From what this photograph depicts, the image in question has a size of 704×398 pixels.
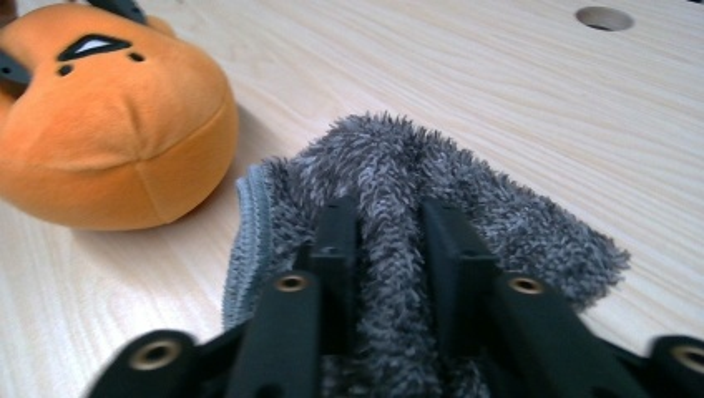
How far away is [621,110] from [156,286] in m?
0.316

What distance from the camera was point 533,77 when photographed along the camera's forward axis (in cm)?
28.2

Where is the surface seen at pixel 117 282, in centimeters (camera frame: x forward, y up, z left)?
(18.6, -4.4, 12.2)

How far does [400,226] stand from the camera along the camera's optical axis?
0.308ft

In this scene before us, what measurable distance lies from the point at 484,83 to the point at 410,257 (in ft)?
0.772

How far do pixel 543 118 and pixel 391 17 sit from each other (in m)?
0.190

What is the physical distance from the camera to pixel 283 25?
1.170ft

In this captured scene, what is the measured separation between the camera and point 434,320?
0.272 ft

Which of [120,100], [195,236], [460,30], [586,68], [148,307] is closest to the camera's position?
[120,100]

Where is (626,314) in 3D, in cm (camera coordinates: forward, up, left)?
(16.4, -5.3, -12.6)

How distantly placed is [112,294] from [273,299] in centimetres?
16.3

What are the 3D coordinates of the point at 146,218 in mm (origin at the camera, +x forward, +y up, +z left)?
(178, -10, 101)

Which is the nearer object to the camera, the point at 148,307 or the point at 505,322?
the point at 505,322

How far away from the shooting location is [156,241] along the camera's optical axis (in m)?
0.202

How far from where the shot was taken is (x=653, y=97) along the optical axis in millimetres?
260

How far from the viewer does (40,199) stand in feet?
0.500

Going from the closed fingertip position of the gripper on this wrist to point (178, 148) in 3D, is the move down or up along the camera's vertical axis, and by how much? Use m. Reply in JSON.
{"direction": "up", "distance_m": 0.030}

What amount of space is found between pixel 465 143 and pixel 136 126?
0.187 meters

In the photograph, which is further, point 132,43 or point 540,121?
point 540,121

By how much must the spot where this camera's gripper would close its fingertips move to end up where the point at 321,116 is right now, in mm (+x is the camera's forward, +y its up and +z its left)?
(151, 66, 31)

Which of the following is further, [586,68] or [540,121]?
[586,68]

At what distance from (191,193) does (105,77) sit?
0.063 meters

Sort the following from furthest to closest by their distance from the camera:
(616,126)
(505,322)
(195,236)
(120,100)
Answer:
(616,126) > (195,236) > (120,100) > (505,322)

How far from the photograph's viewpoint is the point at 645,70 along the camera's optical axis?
281 mm

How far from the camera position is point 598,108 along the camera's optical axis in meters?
0.255

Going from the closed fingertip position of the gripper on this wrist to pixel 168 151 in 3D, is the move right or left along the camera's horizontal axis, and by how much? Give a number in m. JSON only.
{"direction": "left", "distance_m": 0.091}

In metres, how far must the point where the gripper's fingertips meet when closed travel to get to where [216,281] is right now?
0.111
